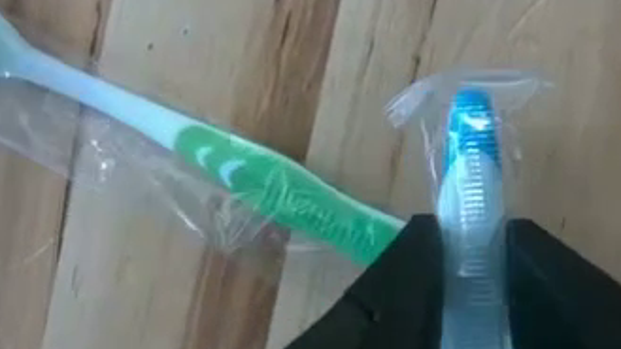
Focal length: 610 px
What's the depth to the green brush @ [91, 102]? Around 12.0 cm
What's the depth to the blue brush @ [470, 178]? Around 10.2 cm
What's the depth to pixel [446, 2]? Around 11.1 cm
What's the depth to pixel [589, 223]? Around 11.2 cm
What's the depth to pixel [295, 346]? Around 6.3 cm
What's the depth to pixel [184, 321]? Around 12.5 cm
